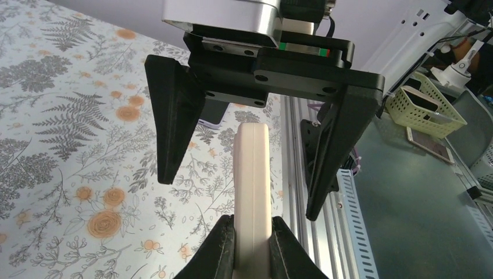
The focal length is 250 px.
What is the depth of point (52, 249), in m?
0.297
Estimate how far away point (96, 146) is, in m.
0.406
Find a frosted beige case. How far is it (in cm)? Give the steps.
Location: (250, 145)
Opposite edges: (235, 201), (270, 201)
Size in pixels = 270 - 235 = 35 px
Actual size ~ 1.2 cm
Distance from the camera = focal length * actual size / size in pixels = 250 * 1.2 / 35 = 8.6 cm
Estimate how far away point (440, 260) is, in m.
0.490
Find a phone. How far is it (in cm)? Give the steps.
Location: (421, 139)
Opposite edges: (406, 131), (452, 156)
Size in pixels = sqrt((452 - 406)**2 + (156 - 131)**2) = 52 px
Actual size ~ 16.4 cm
Distance from the camera = focal length * actual size / size in pixels = 250 * 16.4 / 52 = 78.8 cm
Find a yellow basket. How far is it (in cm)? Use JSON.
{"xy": [408, 114], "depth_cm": 77.0}
